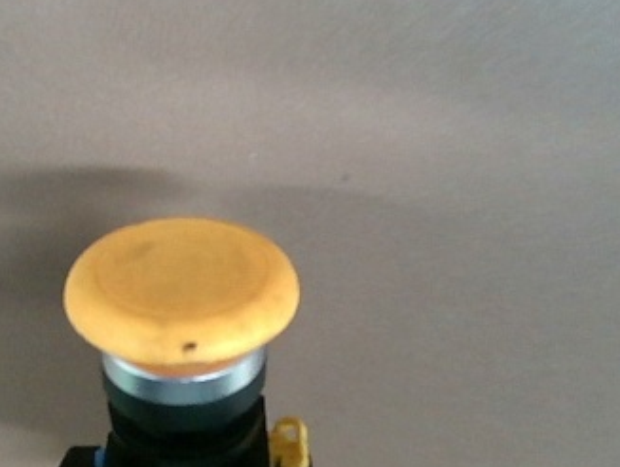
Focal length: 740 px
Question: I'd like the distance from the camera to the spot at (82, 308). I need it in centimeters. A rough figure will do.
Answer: The depth is 12 cm.

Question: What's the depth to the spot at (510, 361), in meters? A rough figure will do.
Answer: That's 0.20 m.

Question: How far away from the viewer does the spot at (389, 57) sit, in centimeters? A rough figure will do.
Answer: Approximately 16 cm.

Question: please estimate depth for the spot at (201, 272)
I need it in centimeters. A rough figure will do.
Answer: Somewhere near 13 cm.

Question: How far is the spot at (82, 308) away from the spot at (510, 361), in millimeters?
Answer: I get 126 mm.

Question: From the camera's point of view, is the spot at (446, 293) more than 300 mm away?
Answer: no

